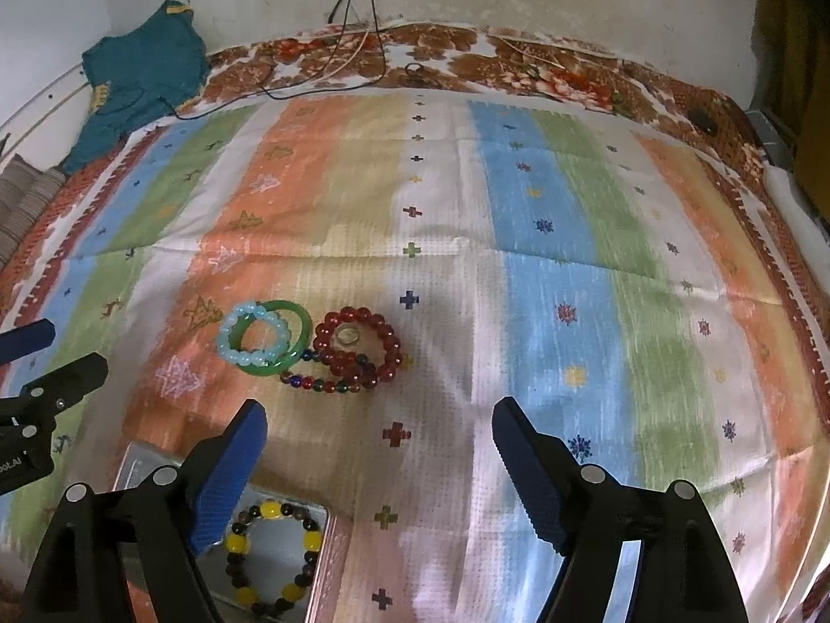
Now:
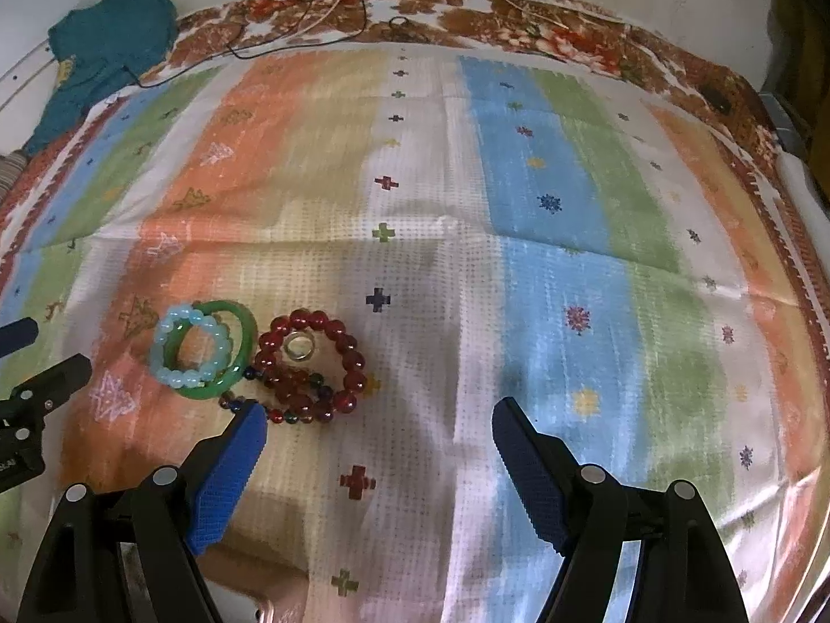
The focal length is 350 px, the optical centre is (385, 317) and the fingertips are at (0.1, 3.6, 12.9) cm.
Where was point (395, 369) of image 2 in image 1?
[425, 349]
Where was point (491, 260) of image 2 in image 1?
[496, 269]
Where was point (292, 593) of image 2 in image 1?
[340, 529]
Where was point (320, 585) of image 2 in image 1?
[364, 523]
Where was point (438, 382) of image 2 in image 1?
[458, 359]
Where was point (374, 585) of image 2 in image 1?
[412, 515]
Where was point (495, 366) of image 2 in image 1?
[501, 348]
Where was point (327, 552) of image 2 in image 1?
[371, 493]
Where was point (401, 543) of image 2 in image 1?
[433, 480]
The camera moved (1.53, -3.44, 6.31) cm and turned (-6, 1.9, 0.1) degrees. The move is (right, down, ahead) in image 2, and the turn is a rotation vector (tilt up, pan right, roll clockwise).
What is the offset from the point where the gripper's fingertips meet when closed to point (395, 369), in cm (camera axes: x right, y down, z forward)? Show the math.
Same point in image 1: (425, 349)
Lens distortion: small
Without the rotation = (425, 349) rotated by (6, -1.9, -0.1) degrees = (413, 312)
Disparity in y = 312 - 369 = -57 px
Pixels from centre = 312 - 317 = -5 px
Depth = (focal length * move down - pixels from centre * move ahead) / disparity = (350 * (-3.44) - (-5) * 6.31) / (-57) = (-1204 - (-31.55)) / (-57) = -1172.45 / (-57) = 20.6 cm
Right of the camera = (x - centre x) * depth / focal length = (395 - 385) * 20.6 / 350 = 0.6 cm
Down from the camera = (y - centre y) * depth / focal length = (369 - 317) * 20.6 / 350 = 3.1 cm
Offset = (right, down, depth) - fingertips = (0.6, 3.1, 20.6) - (0.1, 3.6, 12.9) = (0.5, -0.5, 7.7) cm
Between the fingers? no
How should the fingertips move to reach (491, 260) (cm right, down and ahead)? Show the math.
Same point in image 1: (496, 269)
Lens distortion: small
Without the rotation = (496, 269) rotated by (6, -1.9, -0.1) degrees = (485, 231)
Disparity in y = 231 - 260 = -29 px
Pixels from centre = 231 - 317 = -86 px
Depth = (focal length * move down - pixels from centre * move ahead) / disparity = (350 * (-3.44) - (-86) * 6.31) / (-29) = (-1204 - (-542.66)) / (-29) = -661.34 / (-29) = 22.8 cm
Right of the camera ~ 7.2 cm
Down from the camera ~ -3.8 cm
Offset = (right, down, depth) - fingertips = (7.2, -3.8, 22.8) - (0.1, 3.6, 12.9) = (7.1, -7.4, 9.9) cm
Between the fingers? no
